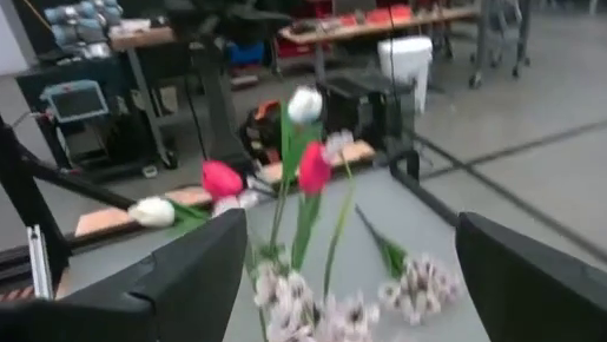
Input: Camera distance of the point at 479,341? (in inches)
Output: approx. 20 inches
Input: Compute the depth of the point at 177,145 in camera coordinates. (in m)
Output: approx. 3.13 metres
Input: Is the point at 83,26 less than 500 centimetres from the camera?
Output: yes
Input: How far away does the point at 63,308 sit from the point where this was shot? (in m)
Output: approx. 0.04 metres
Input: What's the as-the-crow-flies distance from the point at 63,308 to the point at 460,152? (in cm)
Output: approx. 281 centimetres
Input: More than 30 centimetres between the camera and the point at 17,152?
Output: yes
